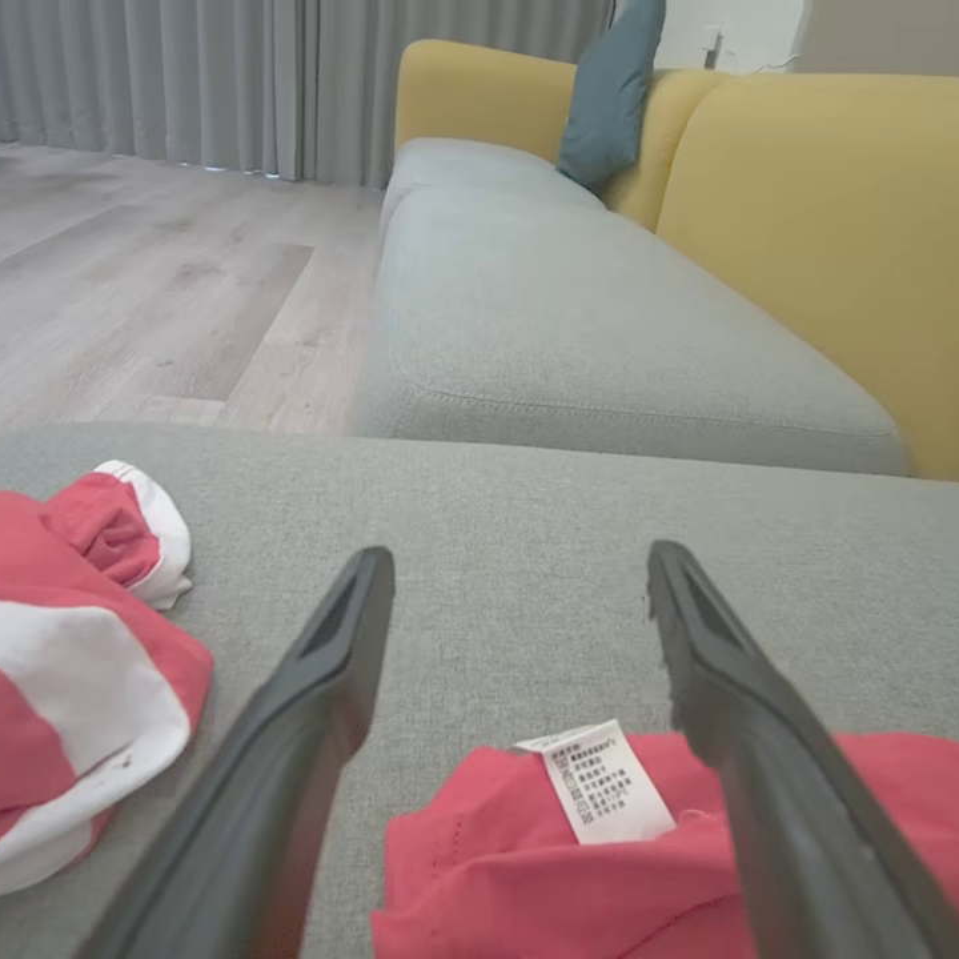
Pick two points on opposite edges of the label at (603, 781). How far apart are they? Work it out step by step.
True size ≈ 2.5 cm
Opposite edges: (561, 806), (639, 760)
Apparent size = √((639 - 561)² + (806 - 760)²) = 91 px
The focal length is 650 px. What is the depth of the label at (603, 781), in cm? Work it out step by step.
Depth = focal length · true size / apparent size = 650 · 2.5 / 91 = 17.9 cm
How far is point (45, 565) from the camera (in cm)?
20.8
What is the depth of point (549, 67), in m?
2.474
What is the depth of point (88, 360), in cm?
123.7
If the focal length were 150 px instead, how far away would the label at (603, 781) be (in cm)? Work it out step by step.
Depth = focal length · true size / apparent size = 150 · 2.5 / 91 = 4.1 cm
